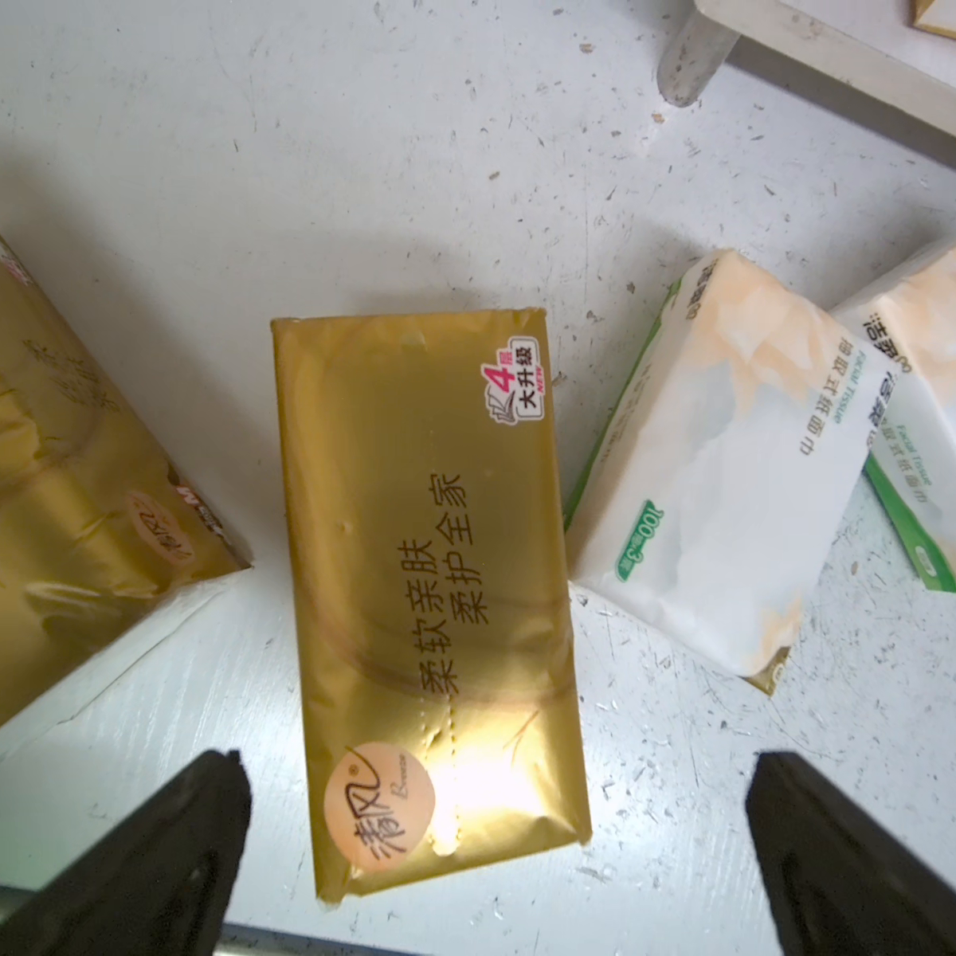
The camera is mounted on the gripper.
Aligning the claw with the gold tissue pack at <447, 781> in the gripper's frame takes 15 mm left and 50 mm down.
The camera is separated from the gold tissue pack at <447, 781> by 149 mm.
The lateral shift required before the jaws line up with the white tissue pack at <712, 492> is 75 mm right.
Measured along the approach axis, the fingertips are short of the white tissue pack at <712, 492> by 104 mm.
